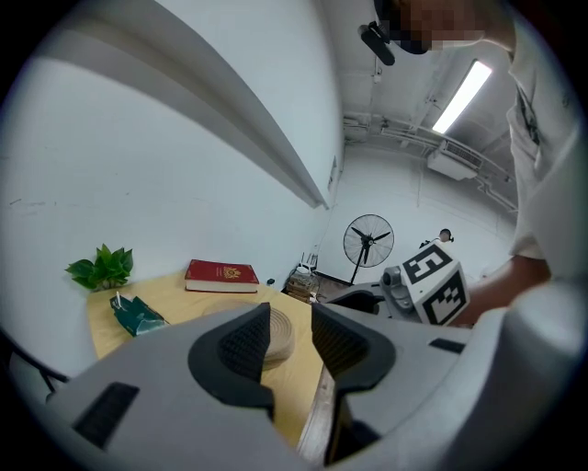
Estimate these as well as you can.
**Question:** What is the Euclidean distance between the point at (367, 148) and the point at (312, 254) (meters)? Just the number.
**Answer:** 2.74

**Question:** Which is more close to camera, the point at (312, 254) or the point at (313, 130)?
**Answer:** point at (313, 130)

**Question:** Find the depth of the point at (408, 192). [meters] Just the number.
**Answer:** 2.45

**Question:** Tell me how far it is between the point at (364, 158) and the point at (322, 292). [meters] Just the number.
**Answer:** 3.06

**Question:** What's the straight distance from the point at (313, 130) over to the point at (327, 262) (meters)? Just the number.
**Answer:** 2.59

**Question:** Depth to the point at (364, 158), please. [meters] Just the number.
**Answer:** 2.73

**Question:** Please tell me the depth of the point at (327, 262) as seen from the camera. [meters] Just the number.
**Answer:** 3.03

**Question:** Compute the depth of the point at (367, 148) in camera coordinates. [meters] Just the number.
**Answer:** 2.69

